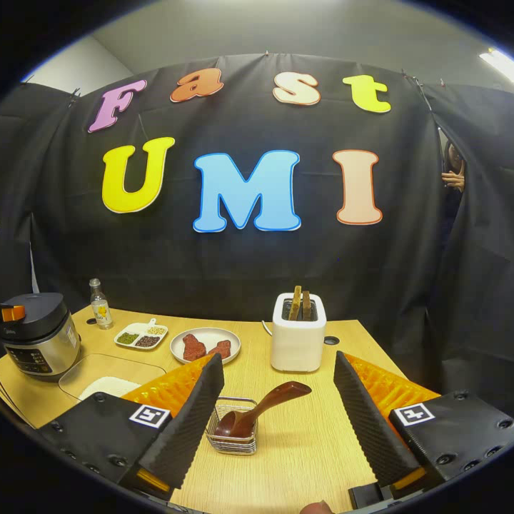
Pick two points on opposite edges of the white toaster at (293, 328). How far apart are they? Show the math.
Physical size ~ 10.6 cm
Edges: (272, 327), (324, 331)
Size in the image = sqrt((324 - 272)**2 + (331 - 327)**2) = 52 px
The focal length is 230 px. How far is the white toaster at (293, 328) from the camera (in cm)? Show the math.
Depth = focal length * physical size / size in the image = 230 * 10.6 / 52 = 46.9 cm
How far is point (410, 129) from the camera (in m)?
0.691
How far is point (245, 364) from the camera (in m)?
0.528
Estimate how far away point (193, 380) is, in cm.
9.8
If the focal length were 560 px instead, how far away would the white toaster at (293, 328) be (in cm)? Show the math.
Depth = focal length * physical size / size in the image = 560 * 10.6 / 52 = 114.2 cm
